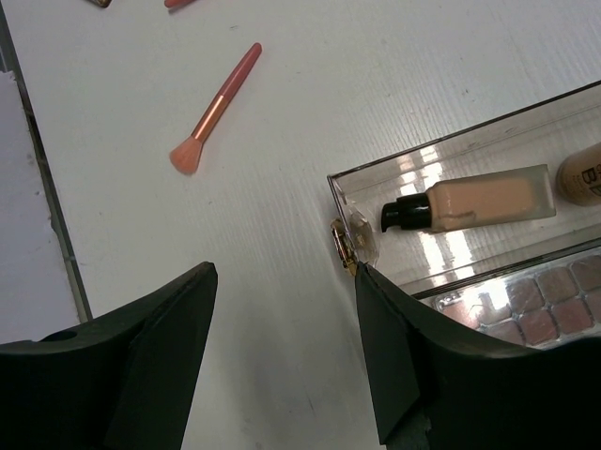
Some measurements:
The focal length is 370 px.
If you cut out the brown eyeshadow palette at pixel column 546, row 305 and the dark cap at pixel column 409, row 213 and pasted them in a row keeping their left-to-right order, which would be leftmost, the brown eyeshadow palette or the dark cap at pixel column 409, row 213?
the dark cap
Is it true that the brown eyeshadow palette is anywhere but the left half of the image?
yes
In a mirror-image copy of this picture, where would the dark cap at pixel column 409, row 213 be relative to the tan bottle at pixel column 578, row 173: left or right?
right
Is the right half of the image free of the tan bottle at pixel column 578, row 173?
no
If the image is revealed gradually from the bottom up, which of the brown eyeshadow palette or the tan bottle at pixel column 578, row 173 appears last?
the tan bottle
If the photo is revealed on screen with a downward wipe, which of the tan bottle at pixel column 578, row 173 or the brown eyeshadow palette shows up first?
the tan bottle
